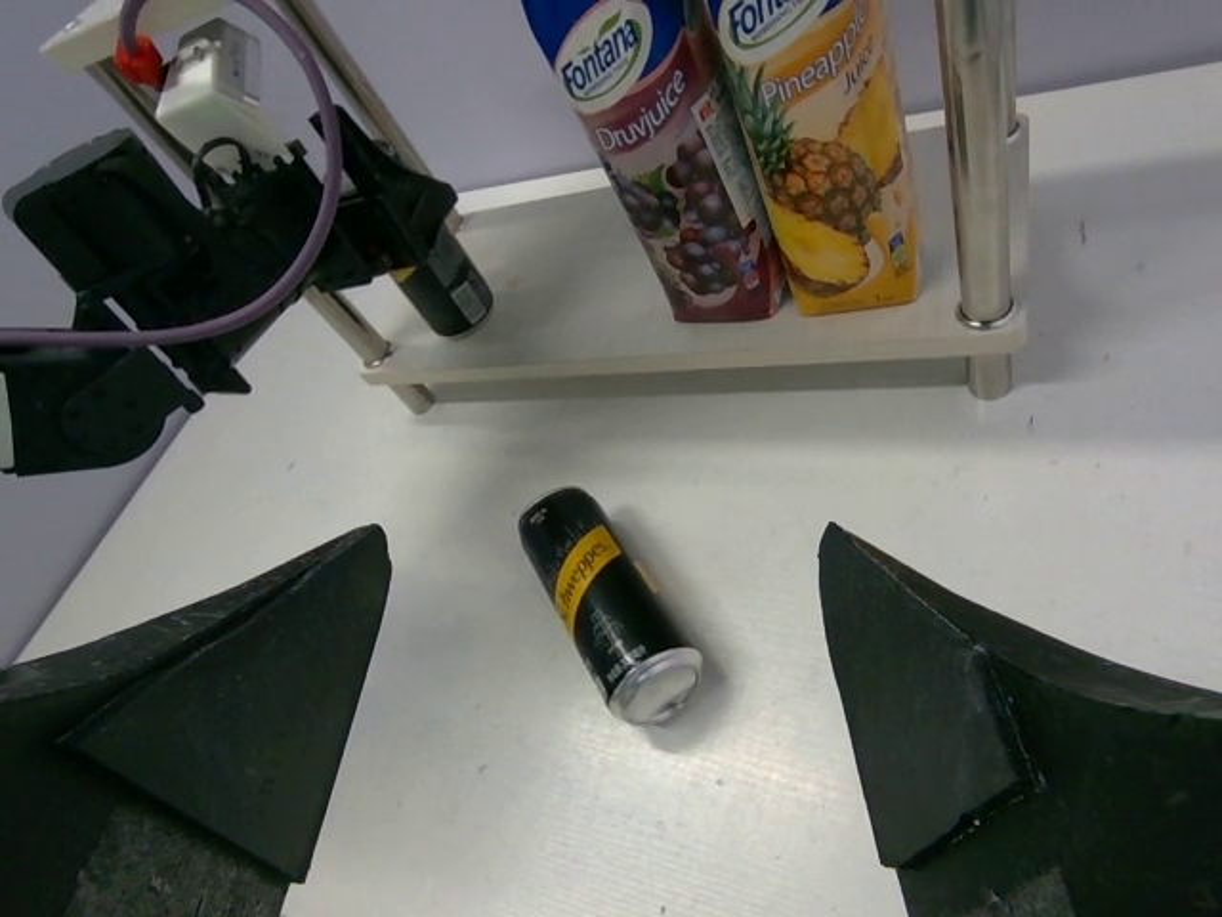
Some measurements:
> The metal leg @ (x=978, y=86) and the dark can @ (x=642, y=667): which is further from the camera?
The dark can
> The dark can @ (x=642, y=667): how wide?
Around 5.1 centimeters
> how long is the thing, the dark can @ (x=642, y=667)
Around 15.0 centimeters
